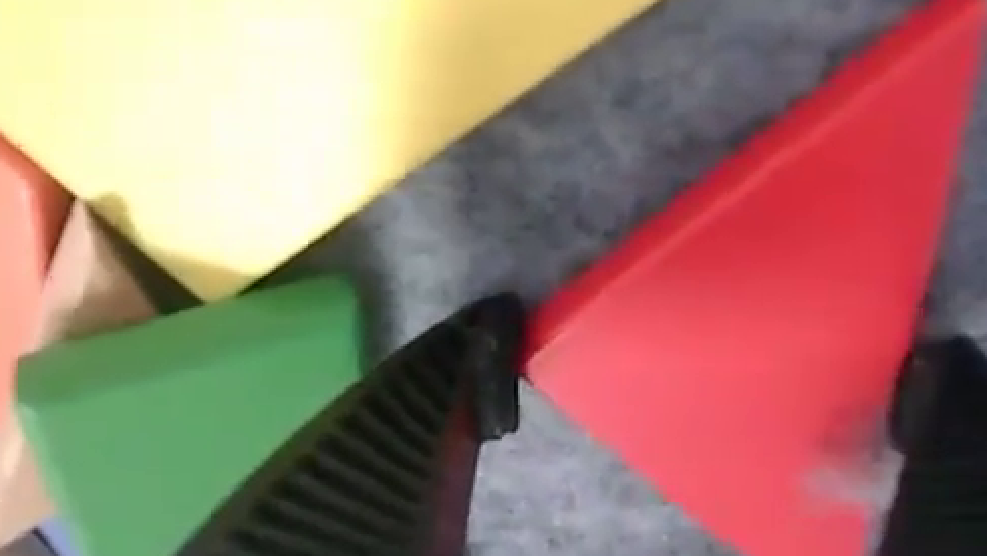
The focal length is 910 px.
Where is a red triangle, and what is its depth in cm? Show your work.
Position in the image: (762, 281)
Edge pixels: (622, 242), (922, 311)
Size in pixels = sqrt((922 - 622)^2 + (311 - 242)^2) = 308 px
Physical size ≈ 3.6 cm
Depth = focal length * physical size / size in pixels = 910 * 3.6 / 308 = 10.6 cm
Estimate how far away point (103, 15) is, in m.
0.090
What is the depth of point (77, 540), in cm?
10.3
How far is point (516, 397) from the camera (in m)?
0.113
